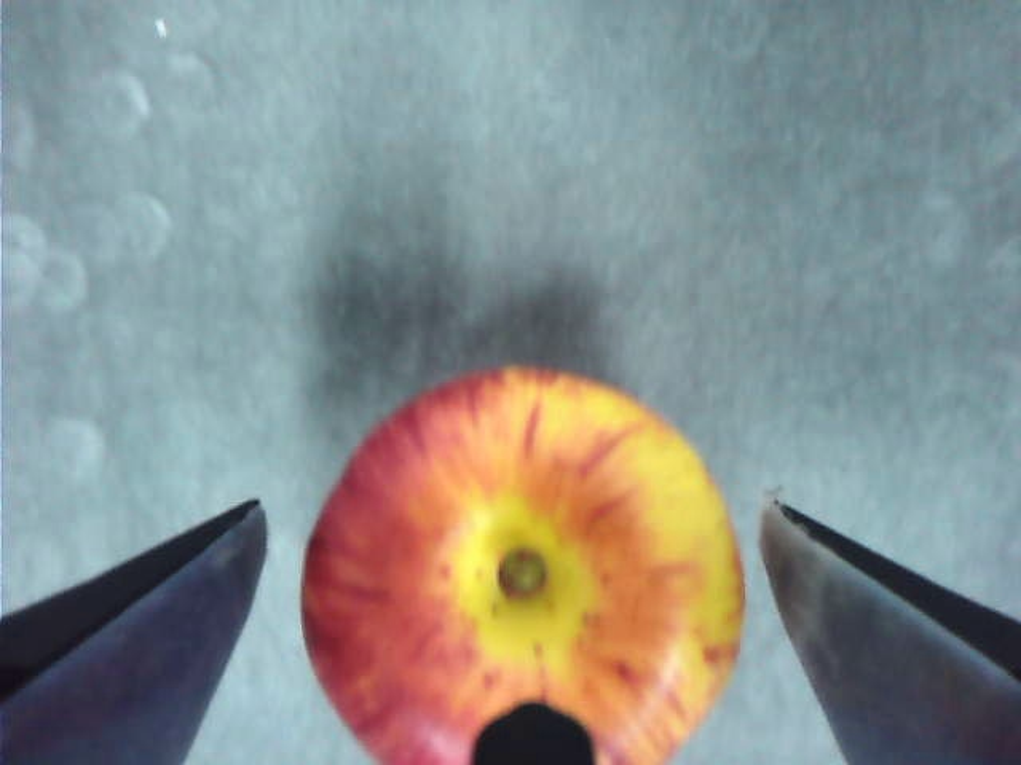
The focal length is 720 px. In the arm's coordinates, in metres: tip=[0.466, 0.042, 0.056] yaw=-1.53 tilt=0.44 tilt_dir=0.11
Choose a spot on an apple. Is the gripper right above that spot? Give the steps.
Apple: at (522, 566)
Where the gripper would land: (522, 519)
Gap right in the image ≈ 0.000 m
Gap up in the image ≈ -0.004 m
Image right, in the arm's axes = (cos(yaw), sin(yaw)) = (cos(-1.53), sin(-1.53)) = (0.041, -0.999)
Image up, in the arm's axes = (-sin(yaw), cos(yaw)) = (0.999, 0.041)
Move = gap right · image right + gap up · image up = 0.000 · (0.041, -0.999) + (-0.004) · (0.999, 0.041) = (-0.004, 0.000) m
New position = tip + move = (0.466, 0.042) + (-0.004, 0.000) = (0.462, 0.042) m
Distance to move = √((-0.004)² + 0.000²) = 0.004 m
Lined up (within 0.02 m)? 0.004 < 0.02, so yes
